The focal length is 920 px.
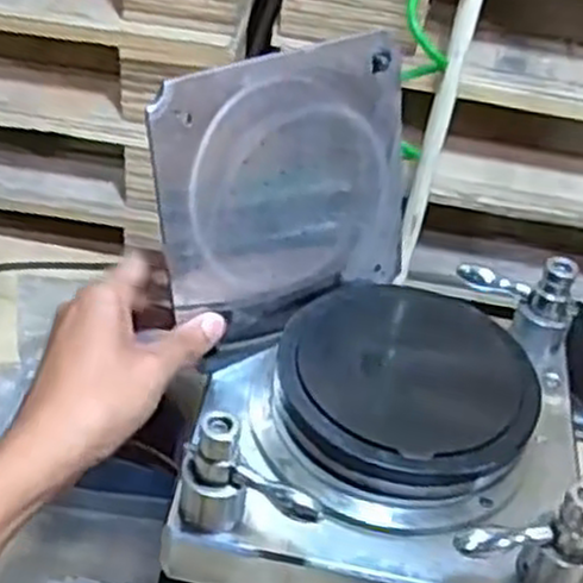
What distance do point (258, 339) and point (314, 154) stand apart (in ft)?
0.384

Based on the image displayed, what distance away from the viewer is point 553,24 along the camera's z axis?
1024 mm

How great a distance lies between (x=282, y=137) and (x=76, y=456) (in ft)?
0.686

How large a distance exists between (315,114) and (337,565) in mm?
248

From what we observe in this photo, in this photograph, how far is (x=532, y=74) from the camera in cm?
93.1

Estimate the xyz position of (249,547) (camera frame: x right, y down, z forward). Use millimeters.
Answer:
(-22, 130, 460)

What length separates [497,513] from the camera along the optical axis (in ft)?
1.586

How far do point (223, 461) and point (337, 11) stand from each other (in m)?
0.580

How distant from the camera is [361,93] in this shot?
0.543 metres

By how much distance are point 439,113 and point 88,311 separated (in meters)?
0.504

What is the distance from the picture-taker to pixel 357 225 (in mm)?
577

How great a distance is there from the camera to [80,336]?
0.463 metres

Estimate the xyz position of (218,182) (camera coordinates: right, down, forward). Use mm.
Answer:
(-40, -59, 504)

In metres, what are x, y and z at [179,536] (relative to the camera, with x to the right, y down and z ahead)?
(-0.057, 0.123, 0.456)

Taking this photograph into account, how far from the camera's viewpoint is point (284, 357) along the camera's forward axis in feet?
1.717

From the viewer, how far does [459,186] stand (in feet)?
3.315

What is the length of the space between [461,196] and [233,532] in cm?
63.9

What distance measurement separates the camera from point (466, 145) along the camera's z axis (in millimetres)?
1138
